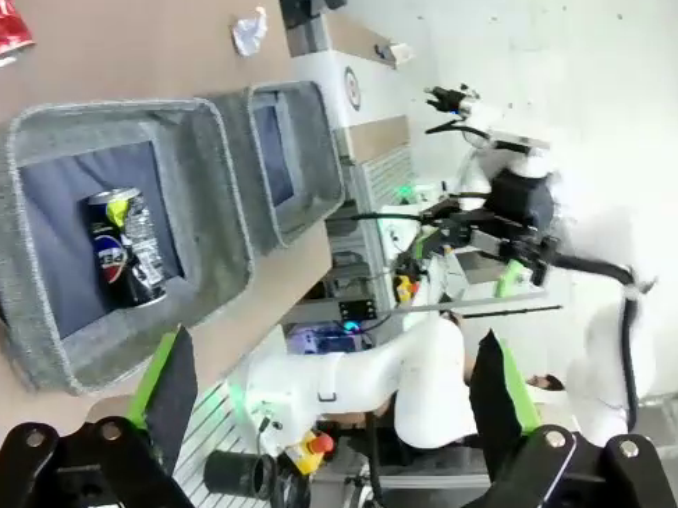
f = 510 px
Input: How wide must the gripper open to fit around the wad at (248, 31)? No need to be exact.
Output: 55 millimeters
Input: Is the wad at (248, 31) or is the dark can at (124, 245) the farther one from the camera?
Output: The wad
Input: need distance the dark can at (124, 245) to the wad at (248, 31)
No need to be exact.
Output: 452 millimeters
